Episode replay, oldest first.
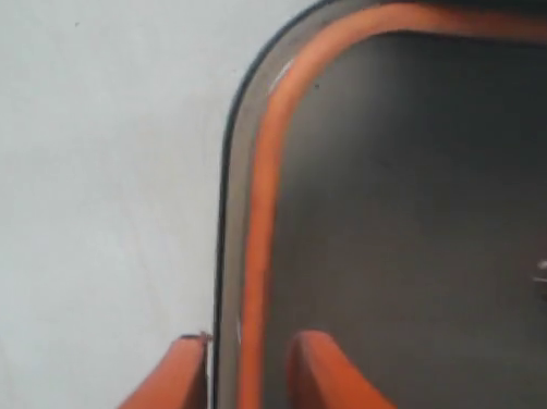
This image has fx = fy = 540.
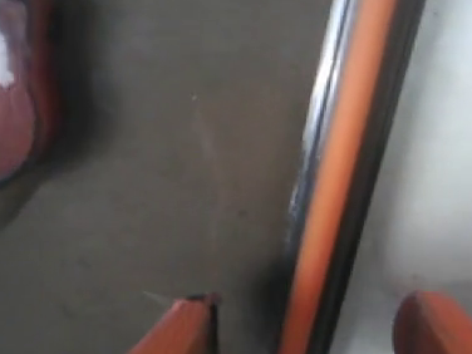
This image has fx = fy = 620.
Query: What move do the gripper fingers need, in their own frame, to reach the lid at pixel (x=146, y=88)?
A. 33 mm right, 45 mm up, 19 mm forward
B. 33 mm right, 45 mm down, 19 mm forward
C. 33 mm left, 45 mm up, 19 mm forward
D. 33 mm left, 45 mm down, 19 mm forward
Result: C.
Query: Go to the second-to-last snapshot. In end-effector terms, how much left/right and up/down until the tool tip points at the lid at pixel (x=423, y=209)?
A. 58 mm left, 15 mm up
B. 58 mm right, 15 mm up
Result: B.
